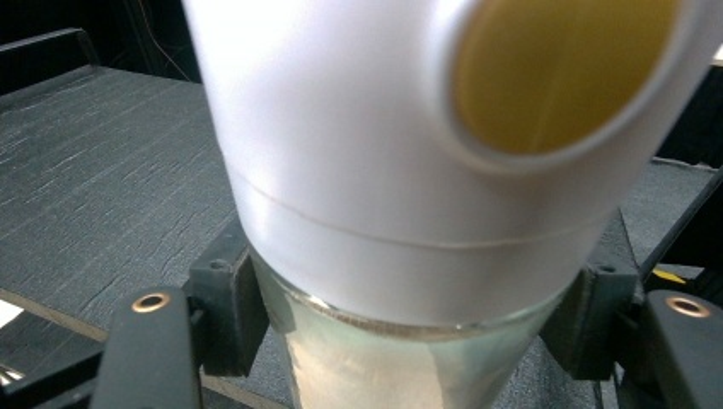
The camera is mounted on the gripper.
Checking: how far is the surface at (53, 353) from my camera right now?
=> ~28.5 centimetres
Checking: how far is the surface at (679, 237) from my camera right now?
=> ~104.6 centimetres
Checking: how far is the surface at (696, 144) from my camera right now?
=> ~176.0 centimetres
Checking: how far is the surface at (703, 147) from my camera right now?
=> ~175.9 centimetres
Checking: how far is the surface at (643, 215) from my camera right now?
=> ~140.6 centimetres
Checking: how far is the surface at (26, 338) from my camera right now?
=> ~29.4 centimetres
